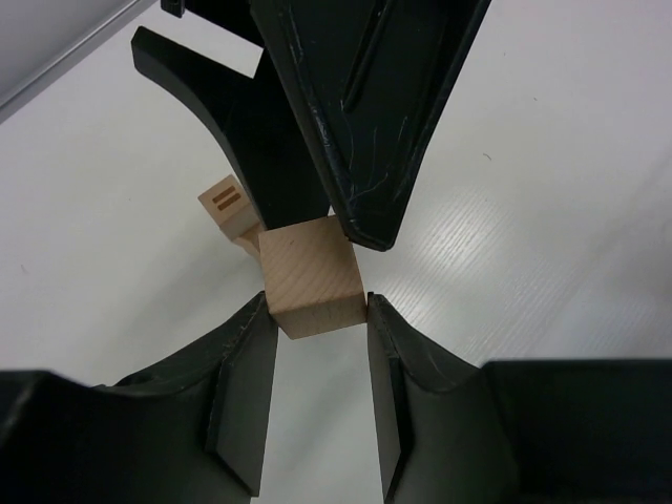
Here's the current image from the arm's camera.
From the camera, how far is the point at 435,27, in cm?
Looks like 11.0cm.
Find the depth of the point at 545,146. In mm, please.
Maybe 418mm.
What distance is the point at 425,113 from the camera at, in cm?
10.7cm or so.
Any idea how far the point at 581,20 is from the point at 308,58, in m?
It's about 0.520m.
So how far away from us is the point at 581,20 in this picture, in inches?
Roughly 18.5in.
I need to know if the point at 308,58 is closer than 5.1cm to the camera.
nope
